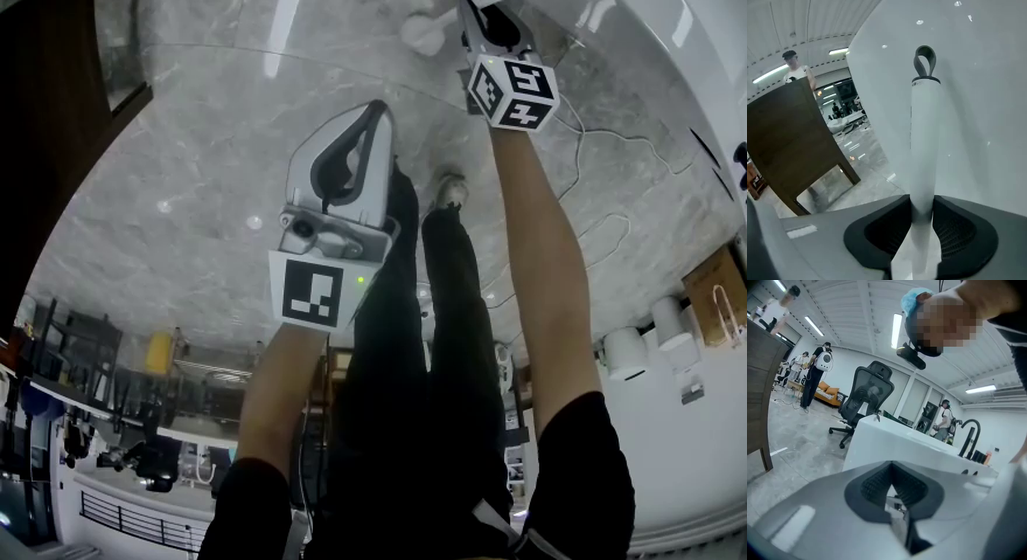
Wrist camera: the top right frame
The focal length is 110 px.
**Question:** Please report the distance between the lens and pixel x=832, y=71. Give it in cm.
**Answer:** ~428.6cm

**Question:** Please report the distance between the lens and pixel x=848, y=164. Give it in cm.
**Answer:** ~73.7cm

**Question:** Please report the distance between the lens and pixel x=827, y=143. Give it in cm.
**Answer:** ~65.6cm

**Question:** Please report the distance between the lens and pixel x=856, y=142. Give it in cm.
**Answer:** ~176.2cm

